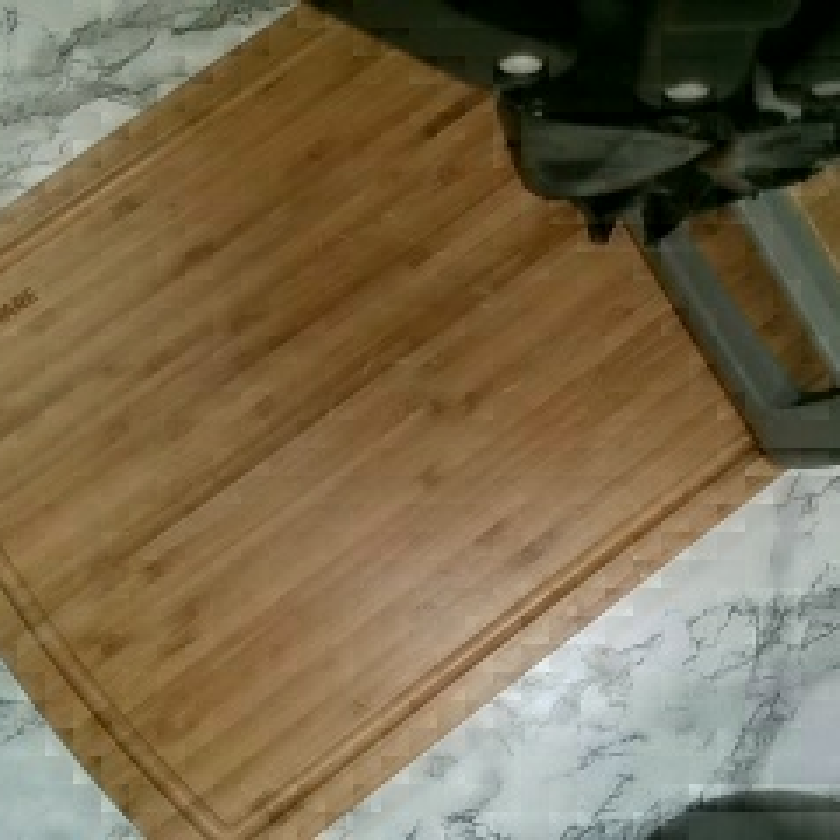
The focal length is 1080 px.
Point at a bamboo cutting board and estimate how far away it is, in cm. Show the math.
Location: (348, 421)
Opposite edges: (102, 144), (488, 694)
Span in the image = √((488 - 102)² + (694 - 144)²) = 672 px
Physical span ≈ 29.2 cm
Distance from the camera = focal length × physical span / span in the image = 1080 × 29.2 / 672 = 46.9 cm
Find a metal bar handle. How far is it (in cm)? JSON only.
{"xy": [834, 330], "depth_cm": 40.0}
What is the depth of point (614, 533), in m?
0.45
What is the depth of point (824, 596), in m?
0.46
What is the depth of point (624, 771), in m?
0.45
